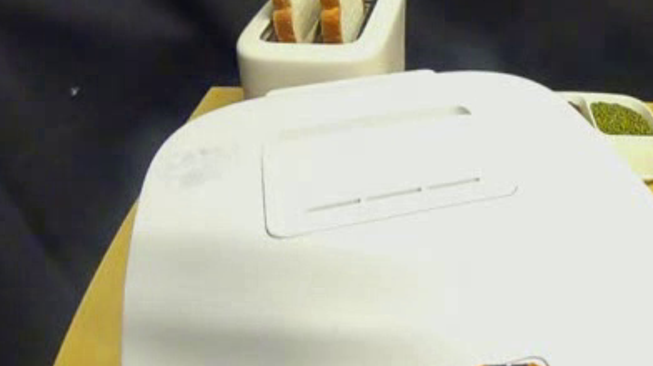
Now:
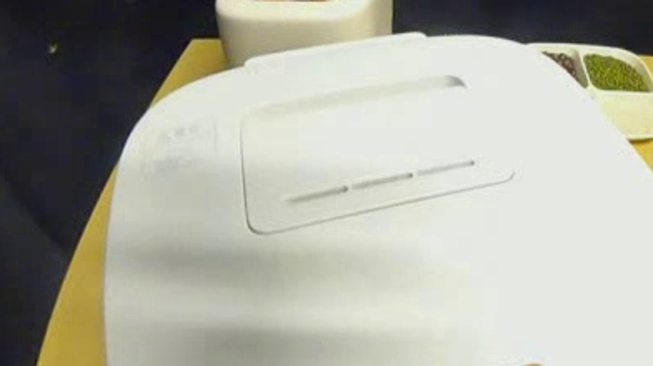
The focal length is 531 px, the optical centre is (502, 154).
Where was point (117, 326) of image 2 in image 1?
[133, 330]
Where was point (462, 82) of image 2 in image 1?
[469, 111]
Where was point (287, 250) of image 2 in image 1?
[302, 254]
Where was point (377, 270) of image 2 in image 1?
[385, 276]
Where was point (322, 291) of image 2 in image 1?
[334, 295]
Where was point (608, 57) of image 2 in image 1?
[614, 104]
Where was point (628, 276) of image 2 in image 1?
[627, 282]
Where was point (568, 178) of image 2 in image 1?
[569, 195]
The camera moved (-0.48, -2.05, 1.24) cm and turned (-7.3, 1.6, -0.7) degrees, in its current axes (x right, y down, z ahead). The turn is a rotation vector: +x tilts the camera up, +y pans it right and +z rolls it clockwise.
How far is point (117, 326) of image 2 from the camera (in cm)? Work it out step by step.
In image 1: (133, 330)
Lens distortion: too large to triangulate
Depth by eye ≈ 14.6 cm
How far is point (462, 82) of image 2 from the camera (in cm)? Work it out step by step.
In image 1: (469, 111)
Lens distortion: too large to triangulate
Depth by eye ≈ 26.8 cm
